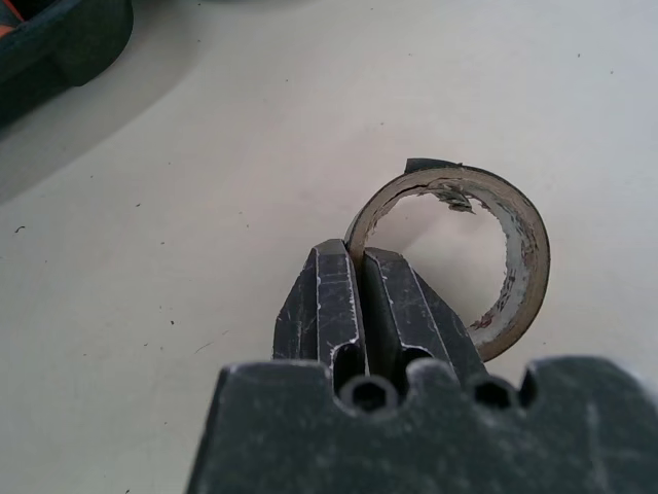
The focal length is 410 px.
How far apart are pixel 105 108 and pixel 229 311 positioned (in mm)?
78

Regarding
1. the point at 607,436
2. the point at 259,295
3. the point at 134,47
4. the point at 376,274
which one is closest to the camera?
the point at 607,436

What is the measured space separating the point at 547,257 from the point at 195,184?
100mm

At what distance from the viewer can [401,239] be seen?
11.3 cm

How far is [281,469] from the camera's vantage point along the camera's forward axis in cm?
4.6

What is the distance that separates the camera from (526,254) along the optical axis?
0.104 m

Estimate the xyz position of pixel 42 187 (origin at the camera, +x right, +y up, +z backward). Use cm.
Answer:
(-8.5, 1.7, -12.1)

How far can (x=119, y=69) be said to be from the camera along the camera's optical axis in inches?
5.29

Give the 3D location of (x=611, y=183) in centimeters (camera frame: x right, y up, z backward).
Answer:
(8.9, 1.9, -12.7)

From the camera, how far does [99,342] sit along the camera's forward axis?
11.0cm

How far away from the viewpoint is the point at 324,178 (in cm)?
12.4

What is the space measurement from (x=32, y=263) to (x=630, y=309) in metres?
0.168

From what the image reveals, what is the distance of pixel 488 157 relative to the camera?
0.417 ft

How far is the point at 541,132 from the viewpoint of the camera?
0.133 meters

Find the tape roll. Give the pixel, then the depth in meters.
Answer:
(483, 252), 0.112 meters

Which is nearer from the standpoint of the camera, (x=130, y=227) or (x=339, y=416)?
(x=339, y=416)

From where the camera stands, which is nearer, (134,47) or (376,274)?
(376,274)
